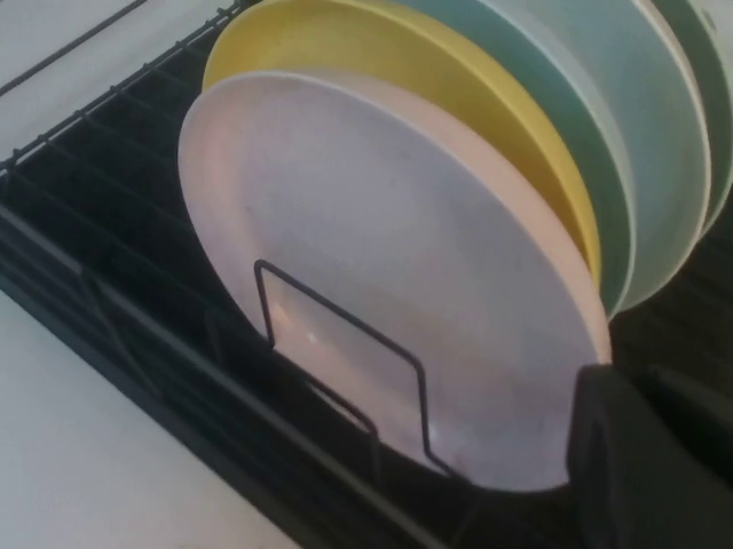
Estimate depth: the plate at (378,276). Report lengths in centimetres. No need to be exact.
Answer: 27
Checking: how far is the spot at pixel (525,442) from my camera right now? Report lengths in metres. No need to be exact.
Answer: 0.26
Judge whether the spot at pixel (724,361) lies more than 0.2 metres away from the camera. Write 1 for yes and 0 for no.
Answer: 1
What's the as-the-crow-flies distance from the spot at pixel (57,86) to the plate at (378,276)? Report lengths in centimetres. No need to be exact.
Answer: 34
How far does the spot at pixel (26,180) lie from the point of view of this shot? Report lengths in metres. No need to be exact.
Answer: 0.43
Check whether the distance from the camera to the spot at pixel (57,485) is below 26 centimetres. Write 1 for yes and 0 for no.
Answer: 0
